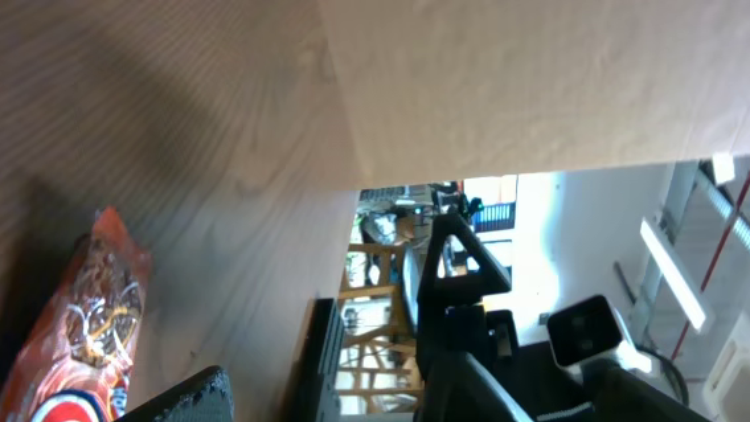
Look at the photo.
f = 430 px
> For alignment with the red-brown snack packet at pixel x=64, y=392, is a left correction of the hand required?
Yes.
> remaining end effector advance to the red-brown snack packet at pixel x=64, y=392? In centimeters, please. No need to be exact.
5 centimeters.
